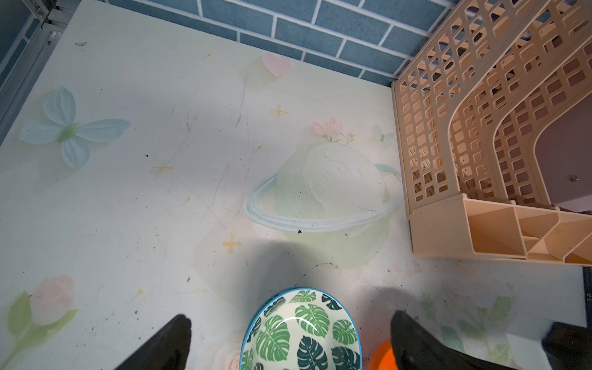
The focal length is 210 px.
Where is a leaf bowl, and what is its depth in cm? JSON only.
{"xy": [301, 334], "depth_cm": 24.4}
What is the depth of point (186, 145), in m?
0.297
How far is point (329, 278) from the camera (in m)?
0.291
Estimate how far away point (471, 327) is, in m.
0.322
